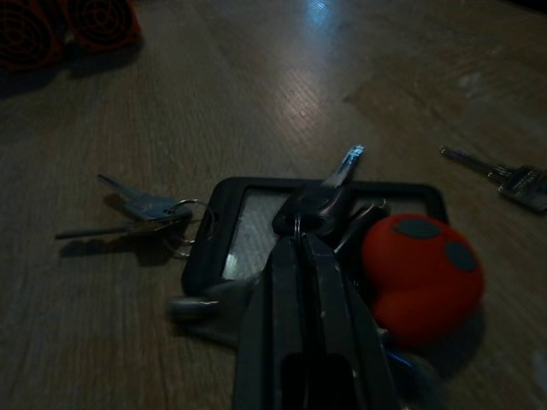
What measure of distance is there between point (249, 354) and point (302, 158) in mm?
146

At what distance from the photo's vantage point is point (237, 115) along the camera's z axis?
23.5 cm

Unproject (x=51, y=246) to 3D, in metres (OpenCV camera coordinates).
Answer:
(-0.110, 0.019, 0.165)

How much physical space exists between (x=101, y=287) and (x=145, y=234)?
0.098 ft

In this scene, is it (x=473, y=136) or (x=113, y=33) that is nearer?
(x=473, y=136)

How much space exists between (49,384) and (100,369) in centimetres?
1.8

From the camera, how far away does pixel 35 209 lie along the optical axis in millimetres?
184

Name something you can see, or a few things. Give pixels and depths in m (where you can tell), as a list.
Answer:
- clear window (255, 230)
- ring (212, 224)
- key (323, 197): 0.150 m

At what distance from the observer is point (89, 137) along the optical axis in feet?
0.75

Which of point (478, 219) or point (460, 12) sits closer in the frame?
point (478, 219)

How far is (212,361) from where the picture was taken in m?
0.12

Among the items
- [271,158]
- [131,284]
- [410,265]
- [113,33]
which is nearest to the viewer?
[410,265]

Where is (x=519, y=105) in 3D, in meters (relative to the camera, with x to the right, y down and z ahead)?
(0.161, -0.067, 0.223)

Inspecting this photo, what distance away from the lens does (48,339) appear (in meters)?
0.13

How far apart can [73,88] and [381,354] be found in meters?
0.32

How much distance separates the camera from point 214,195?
179 millimetres

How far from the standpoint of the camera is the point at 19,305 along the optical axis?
0.474 feet

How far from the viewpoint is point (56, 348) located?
131mm
